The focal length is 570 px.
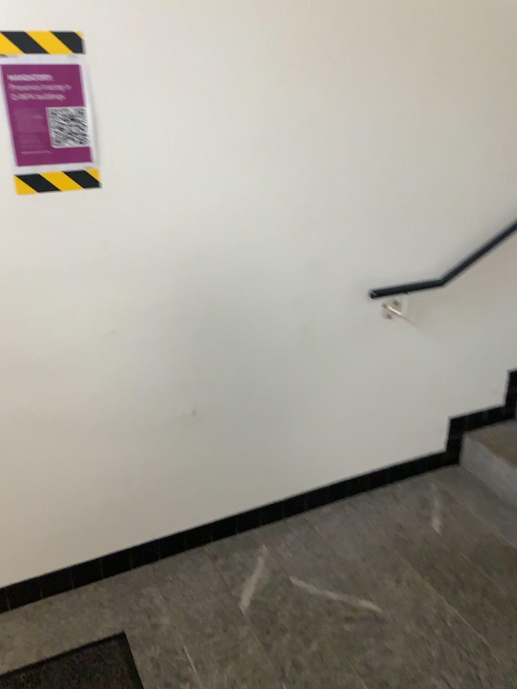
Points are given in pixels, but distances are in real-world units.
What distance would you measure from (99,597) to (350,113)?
1730 millimetres

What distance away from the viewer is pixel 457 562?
1.99 meters

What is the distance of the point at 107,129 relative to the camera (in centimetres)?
149

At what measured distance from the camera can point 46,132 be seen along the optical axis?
1433 mm

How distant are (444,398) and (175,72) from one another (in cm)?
165

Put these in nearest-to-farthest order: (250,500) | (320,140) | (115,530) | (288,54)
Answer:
(288,54) → (320,140) → (115,530) → (250,500)

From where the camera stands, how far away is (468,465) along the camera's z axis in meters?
2.47

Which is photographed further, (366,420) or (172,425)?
(366,420)

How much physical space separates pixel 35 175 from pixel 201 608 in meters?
1.37

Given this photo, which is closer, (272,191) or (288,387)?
(272,191)

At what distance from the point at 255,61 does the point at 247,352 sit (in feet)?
2.88

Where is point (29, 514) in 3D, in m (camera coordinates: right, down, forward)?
(-0.70, 0.54, 1.75)

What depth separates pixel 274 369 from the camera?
6.51 feet

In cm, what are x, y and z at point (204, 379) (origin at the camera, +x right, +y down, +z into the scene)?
(-17, 14, 187)

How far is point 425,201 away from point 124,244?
42.4 inches

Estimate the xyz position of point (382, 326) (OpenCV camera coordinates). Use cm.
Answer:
(46, -4, 214)

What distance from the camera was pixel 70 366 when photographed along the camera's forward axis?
65.4 inches

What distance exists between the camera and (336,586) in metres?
1.90

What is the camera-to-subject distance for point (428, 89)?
188cm

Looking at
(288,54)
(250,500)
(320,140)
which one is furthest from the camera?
(250,500)

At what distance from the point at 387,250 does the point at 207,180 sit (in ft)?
2.38

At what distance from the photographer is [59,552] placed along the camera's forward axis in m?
1.84

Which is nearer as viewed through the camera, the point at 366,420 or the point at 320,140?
the point at 320,140
